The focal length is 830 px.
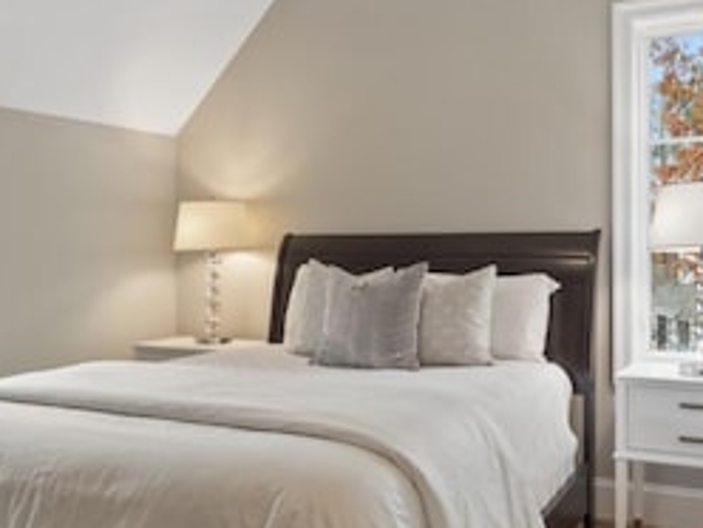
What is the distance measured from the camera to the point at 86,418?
2218mm

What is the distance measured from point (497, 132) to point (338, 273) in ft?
3.41

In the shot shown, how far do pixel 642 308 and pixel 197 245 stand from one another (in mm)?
2280

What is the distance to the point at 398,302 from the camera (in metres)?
3.26

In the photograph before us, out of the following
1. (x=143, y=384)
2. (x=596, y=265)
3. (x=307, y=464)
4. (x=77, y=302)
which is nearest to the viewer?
(x=307, y=464)

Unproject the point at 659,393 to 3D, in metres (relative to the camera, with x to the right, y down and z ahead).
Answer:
(1.16, 0.48, 3.09)

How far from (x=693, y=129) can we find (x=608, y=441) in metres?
1.41

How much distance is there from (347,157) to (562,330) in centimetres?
146

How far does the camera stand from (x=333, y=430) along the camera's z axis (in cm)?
195

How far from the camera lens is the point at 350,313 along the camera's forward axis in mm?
3306

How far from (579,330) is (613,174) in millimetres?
702

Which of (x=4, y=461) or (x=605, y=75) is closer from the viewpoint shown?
(x=4, y=461)

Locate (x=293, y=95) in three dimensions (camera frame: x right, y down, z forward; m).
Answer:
(-0.31, -0.91, 4.50)

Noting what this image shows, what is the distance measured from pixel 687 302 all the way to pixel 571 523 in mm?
1078

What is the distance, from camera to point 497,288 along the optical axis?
138 inches

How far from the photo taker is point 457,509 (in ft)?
6.42

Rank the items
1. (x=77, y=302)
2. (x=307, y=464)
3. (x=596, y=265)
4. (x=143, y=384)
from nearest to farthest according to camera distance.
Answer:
(x=307, y=464) < (x=143, y=384) < (x=596, y=265) < (x=77, y=302)

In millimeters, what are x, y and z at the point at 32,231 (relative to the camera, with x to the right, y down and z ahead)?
(-1527, -158, 4048)

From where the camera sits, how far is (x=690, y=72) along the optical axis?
11.8ft

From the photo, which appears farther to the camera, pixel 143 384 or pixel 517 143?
pixel 517 143

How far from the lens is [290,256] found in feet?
14.4

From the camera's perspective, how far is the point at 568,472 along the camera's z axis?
311 centimetres
